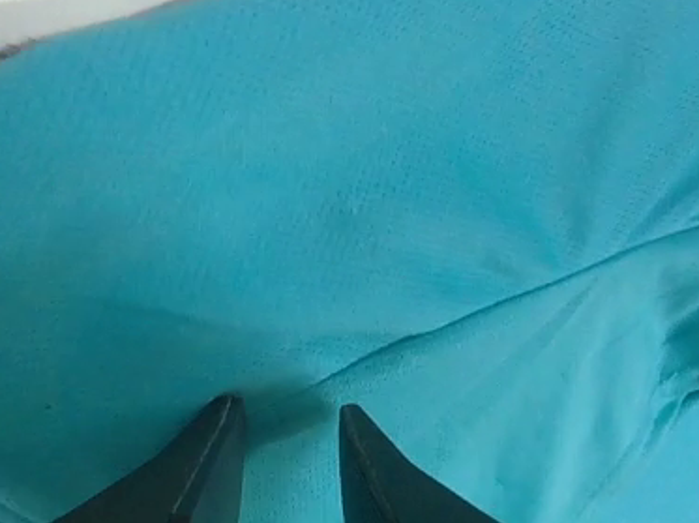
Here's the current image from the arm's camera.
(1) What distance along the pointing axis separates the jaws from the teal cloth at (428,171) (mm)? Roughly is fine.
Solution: approx. 34 mm
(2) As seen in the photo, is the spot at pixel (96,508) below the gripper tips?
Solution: yes
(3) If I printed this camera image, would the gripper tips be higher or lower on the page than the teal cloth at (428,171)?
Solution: lower
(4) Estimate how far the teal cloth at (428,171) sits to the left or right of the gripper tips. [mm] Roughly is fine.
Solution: 28 mm right
